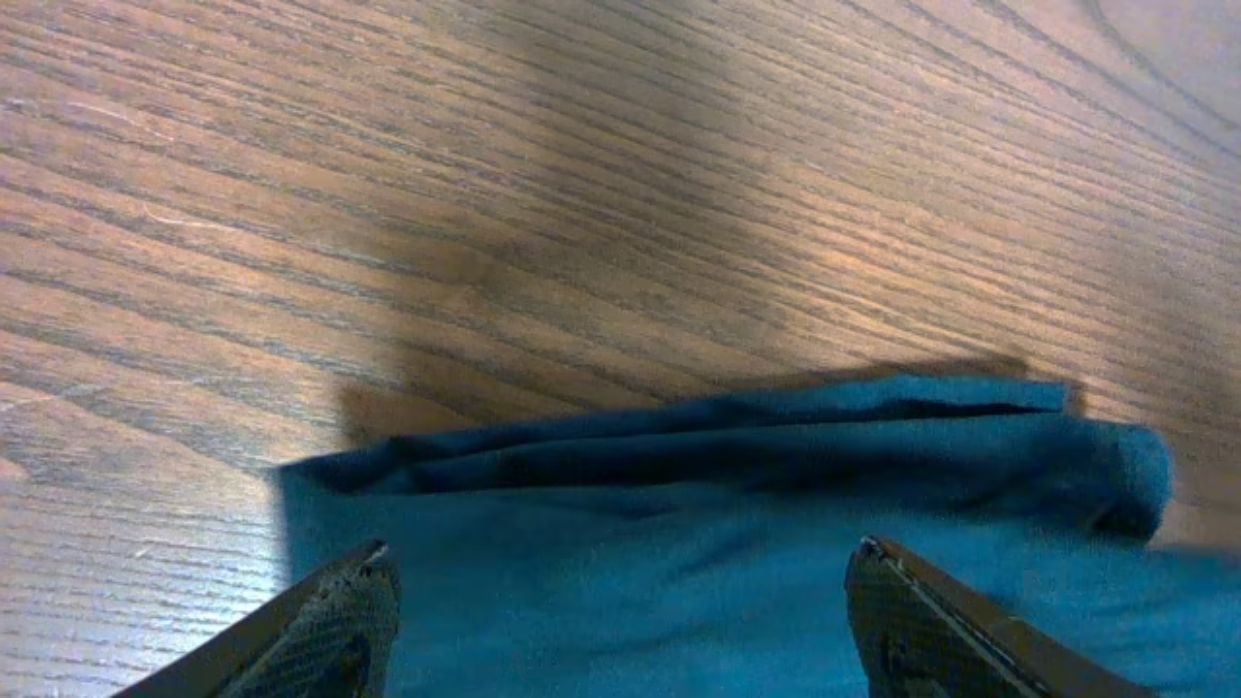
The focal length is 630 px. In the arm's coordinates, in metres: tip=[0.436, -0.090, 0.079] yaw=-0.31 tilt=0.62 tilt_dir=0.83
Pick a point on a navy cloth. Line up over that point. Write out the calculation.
Navy cloth: pixel (623, 541)
Spot straight below the gripper: (536, 500)
Error right in the picture ≈ 0.024 m
Error up in the picture ≈ -0.012 m
Picture right, in the arm's axes = (cos(yaw), sin(yaw)) = (cos(-0.31), sin(-0.31)) = (0.952, -0.305)
Picture up, in the arm's axes = (-sin(yaw), cos(yaw)) = (0.305, 0.952)
Move = error right × picture right + error up × picture up = 0.024 × (0.952, -0.305) + (-0.012) × (0.305, 0.952) = (0.019, -0.019) m
New position = tip + move = (0.436, -0.090) + (0.019, -0.019) = (0.455, -0.109) m
Length of the move = √(0.019² + (-0.019)²) = 0.027 m
Lined up before the move (within 0.02 m)? 0.027 ≥ 0.02, so no
